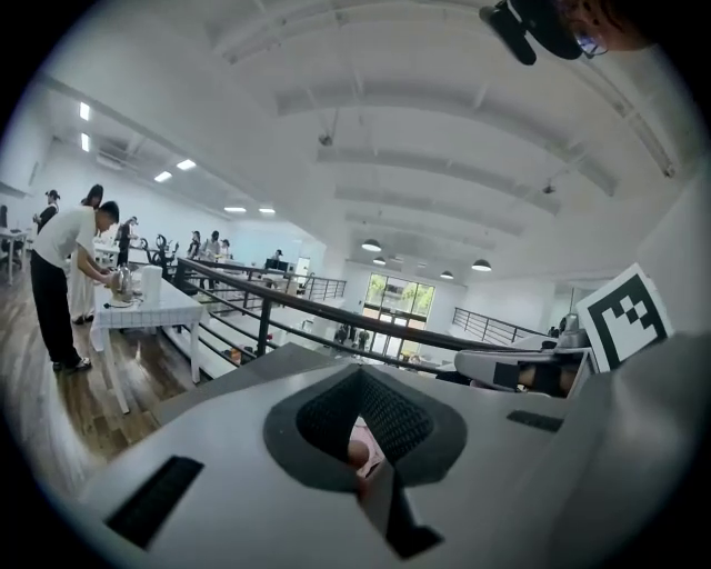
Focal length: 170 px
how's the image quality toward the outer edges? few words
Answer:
Dark vignette, strong fisheye distortion
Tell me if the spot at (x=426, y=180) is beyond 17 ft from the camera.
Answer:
no
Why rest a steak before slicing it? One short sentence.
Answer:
Resting helps the meat hold on to more of its juices when cut.
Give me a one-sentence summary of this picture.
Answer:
A fisheye view from a gripper shows a bright, white-walled upper floor with a dark railing, people working at tables on the left, and a black-and-white square marker on the right.
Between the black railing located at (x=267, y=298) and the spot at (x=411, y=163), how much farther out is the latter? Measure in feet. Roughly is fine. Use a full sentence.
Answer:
From the camera, the spot at (x=411, y=163) is more distant than the black railing located at (x=267, y=298) by 5 ft.
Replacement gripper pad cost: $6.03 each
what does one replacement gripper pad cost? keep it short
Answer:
$6.03
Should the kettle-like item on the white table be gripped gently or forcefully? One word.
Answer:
Gently
